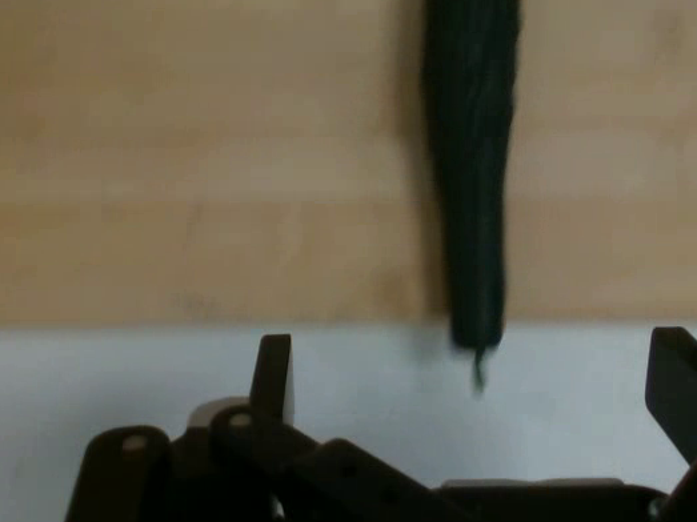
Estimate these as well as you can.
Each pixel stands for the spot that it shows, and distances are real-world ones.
- the spot at (305, 366) ↔ the spot at (620, 33) distance: 0.175 metres
- the spot at (0, 504) ↔ the spot at (411, 57) distance: 0.222 metres
- the spot at (49, 204) ↔ the spot at (492, 444) distance: 0.185 metres
- viewer distance to the spot at (49, 204): 0.301 metres
